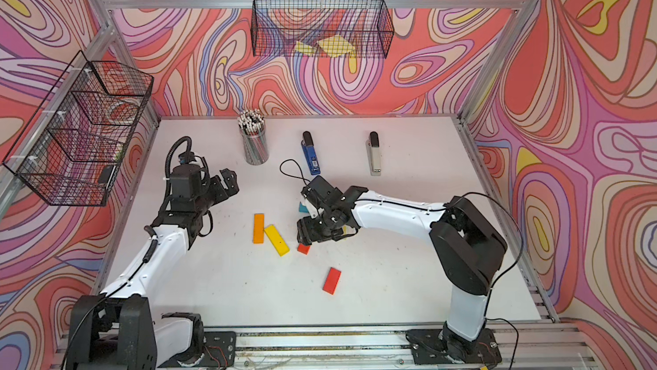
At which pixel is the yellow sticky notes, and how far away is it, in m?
(337, 46), 0.929 m
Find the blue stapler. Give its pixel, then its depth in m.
(308, 143), 1.093 m
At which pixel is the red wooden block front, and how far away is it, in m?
(329, 286), 0.838 m
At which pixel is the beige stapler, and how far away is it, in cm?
(372, 145), 108.8 cm
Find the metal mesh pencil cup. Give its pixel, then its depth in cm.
(252, 123), 95.7 cm
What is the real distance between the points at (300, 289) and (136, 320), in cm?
50.1
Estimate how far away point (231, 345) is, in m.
0.750
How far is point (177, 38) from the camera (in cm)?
101.9
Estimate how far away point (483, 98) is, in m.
1.164
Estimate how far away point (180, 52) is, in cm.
105.7
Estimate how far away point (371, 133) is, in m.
1.108
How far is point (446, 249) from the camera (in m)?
0.480
